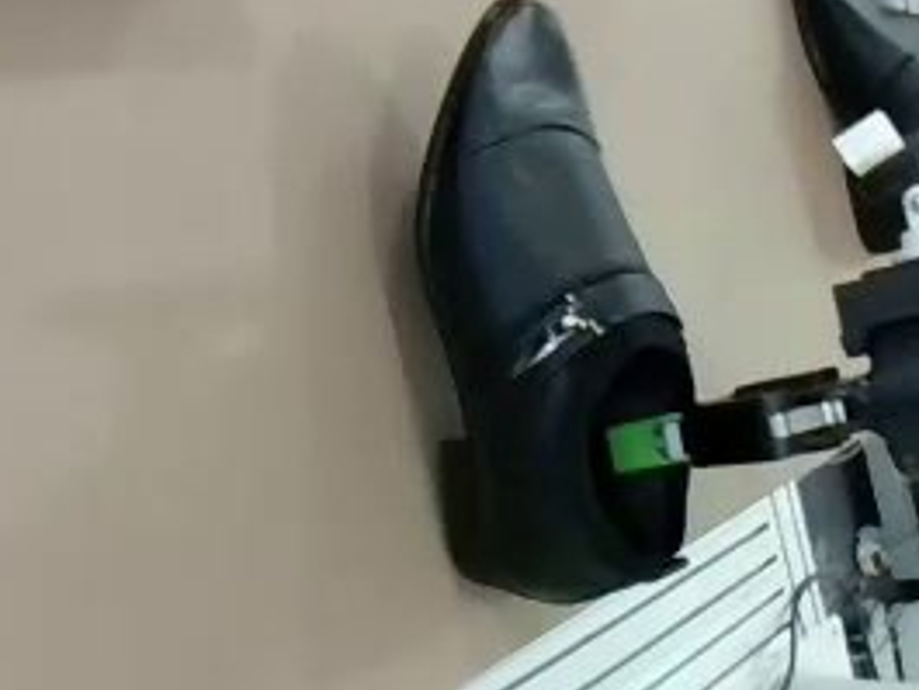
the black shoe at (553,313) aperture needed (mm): 100
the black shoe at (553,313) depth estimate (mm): 520
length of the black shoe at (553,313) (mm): 267
